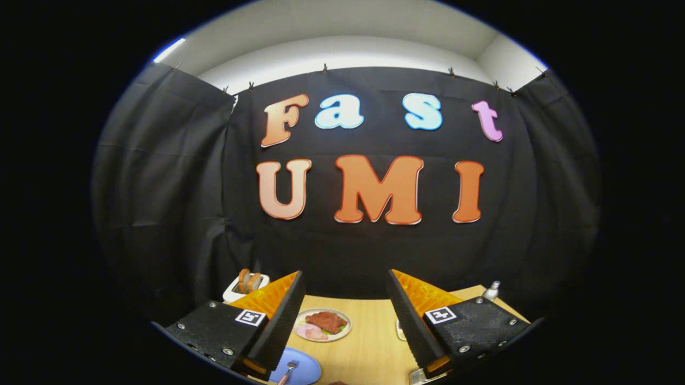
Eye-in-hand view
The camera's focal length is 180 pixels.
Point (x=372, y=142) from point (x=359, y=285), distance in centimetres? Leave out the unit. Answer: 71.8
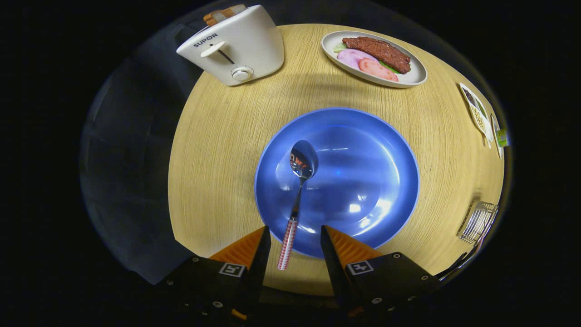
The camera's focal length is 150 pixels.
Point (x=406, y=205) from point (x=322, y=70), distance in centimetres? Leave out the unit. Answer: 25.7
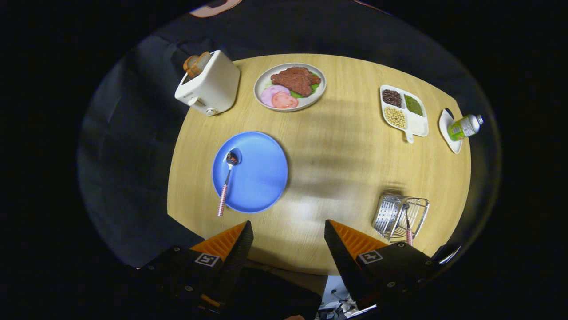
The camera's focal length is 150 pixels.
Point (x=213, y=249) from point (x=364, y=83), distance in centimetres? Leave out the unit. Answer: 47.3
